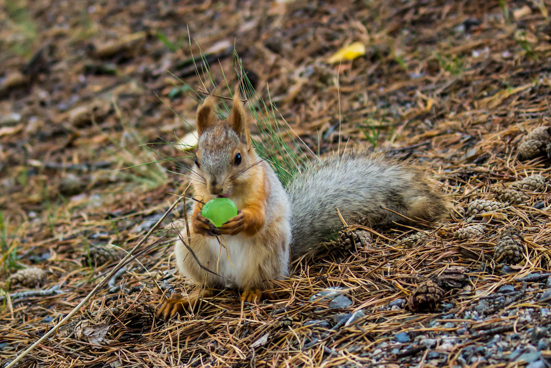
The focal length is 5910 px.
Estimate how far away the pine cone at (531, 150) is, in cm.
569.1
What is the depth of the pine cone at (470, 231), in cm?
558.4
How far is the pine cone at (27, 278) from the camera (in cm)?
575.0
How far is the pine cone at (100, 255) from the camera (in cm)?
576.0
